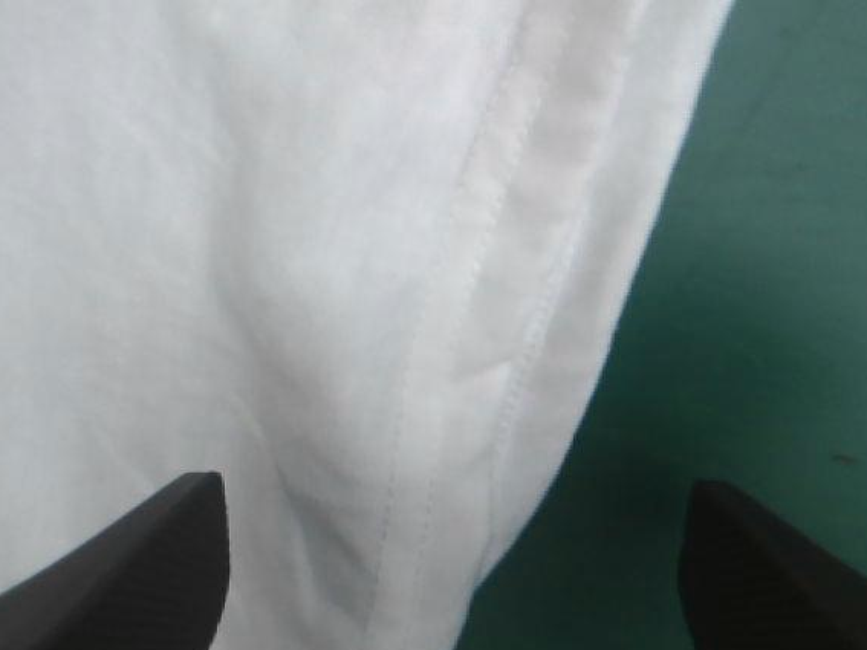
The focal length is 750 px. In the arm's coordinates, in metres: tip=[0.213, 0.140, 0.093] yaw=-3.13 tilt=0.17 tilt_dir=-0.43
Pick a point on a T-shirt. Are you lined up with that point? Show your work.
T-shirt: at (268, 276)
Going straight down, the gripper lands at: (464, 497)
Offset right in the picture ≈ -0.035 m
Offset up in the picture ≈ 0.037 m
Picture right, in the arm's axes = (cos(yaw), sin(yaw)) = (cos(-3.13), sin(-3.13)) = (-1.000, -0.012)
Picture up, in the arm's axes = (-sin(yaw), cos(yaw)) = (0.012, -1.000)
Move = offset right × picture right + offset up × picture up = -0.035 × (-1.000, -0.012) + 0.037 × (0.012, -1.000) = (0.035, -0.037) m
New position = tip + move = (0.213, 0.140) + (0.035, -0.037) = (0.248, 0.103) m
Length of the move = √(0.035² + (-0.037)²) = 0.051 m
Lined up (within 0.02 m)? 0.051 ≥ 0.02, so no
